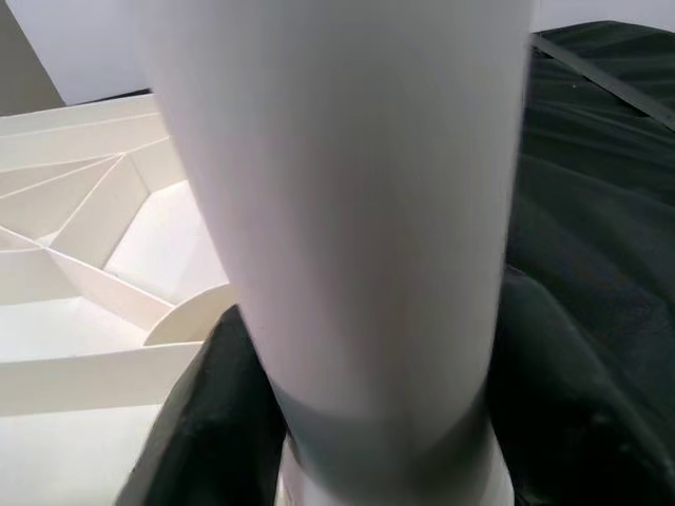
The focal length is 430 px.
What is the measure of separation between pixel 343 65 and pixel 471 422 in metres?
0.051

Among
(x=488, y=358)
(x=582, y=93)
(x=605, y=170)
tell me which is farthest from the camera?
(x=582, y=93)

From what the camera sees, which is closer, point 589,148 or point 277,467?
point 277,467

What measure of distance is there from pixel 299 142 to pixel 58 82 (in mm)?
518

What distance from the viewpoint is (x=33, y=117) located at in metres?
0.330

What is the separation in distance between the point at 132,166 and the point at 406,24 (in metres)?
0.270

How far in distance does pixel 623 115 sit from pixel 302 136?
1.098 ft

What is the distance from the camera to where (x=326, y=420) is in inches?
2.27

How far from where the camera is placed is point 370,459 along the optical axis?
2.37 inches

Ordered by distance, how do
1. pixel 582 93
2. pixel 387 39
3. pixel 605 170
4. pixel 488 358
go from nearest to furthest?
pixel 387 39 → pixel 488 358 → pixel 605 170 → pixel 582 93

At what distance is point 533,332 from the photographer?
0.196 feet

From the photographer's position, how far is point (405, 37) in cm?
4.1

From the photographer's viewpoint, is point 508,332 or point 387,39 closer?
point 387,39

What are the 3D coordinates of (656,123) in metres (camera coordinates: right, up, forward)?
(0.214, 0.082, 0.287)

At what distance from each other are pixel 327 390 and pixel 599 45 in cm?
49.0

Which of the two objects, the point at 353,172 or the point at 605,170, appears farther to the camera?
the point at 605,170

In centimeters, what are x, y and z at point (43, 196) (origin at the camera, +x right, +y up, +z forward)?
(-17.3, 2.9, 25.1)

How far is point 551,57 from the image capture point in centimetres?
41.5

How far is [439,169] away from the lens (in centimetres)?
4.9

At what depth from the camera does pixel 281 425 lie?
64mm

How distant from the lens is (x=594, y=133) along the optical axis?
278 mm

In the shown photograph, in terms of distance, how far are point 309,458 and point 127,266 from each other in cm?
18.3

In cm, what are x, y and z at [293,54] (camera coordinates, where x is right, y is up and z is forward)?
(-0.4, 1.9, 4.2)
